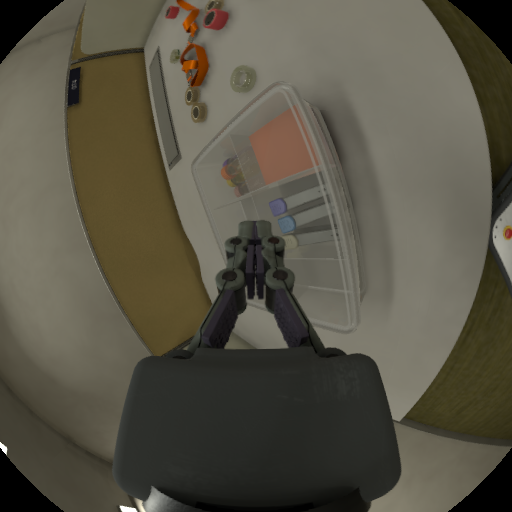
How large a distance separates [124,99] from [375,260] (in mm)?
830

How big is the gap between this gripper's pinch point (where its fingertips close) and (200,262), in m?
0.51

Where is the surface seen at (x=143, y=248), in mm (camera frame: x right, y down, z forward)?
(-363, -24, 550)

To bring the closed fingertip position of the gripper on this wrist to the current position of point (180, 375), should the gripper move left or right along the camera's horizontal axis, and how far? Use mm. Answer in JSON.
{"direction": "left", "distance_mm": 20}

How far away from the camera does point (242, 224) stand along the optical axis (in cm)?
14.0

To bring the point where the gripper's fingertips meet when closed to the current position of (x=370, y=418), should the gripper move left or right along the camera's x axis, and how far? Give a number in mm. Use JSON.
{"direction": "right", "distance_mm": 29}

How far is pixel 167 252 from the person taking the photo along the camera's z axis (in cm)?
60.6

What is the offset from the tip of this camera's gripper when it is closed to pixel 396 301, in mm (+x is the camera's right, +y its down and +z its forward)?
(166, 62, 41)

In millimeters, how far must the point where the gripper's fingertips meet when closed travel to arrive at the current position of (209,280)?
510

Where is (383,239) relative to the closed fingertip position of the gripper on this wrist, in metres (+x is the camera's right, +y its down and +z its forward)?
(0.134, -0.009, 0.031)

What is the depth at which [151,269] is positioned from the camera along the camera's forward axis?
22.61 inches

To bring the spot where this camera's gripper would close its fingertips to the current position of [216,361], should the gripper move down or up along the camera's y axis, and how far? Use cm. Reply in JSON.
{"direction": "down", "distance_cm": 4.0}

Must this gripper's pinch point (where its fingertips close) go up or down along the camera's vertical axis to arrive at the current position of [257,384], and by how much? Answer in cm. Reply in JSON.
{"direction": "down", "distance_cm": 4.1}

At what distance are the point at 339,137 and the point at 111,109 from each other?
0.71 meters

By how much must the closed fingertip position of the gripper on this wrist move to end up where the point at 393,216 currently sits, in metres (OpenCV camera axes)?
(0.135, -0.030, 0.013)

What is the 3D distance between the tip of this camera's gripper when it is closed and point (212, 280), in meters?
0.48

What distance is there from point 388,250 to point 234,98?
11.67 inches

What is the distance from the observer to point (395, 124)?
0.11 metres

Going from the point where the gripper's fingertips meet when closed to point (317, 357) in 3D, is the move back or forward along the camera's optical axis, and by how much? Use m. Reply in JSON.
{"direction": "back", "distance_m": 0.090}

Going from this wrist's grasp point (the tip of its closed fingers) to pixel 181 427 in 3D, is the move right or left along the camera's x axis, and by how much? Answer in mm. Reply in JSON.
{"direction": "left", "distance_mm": 17}
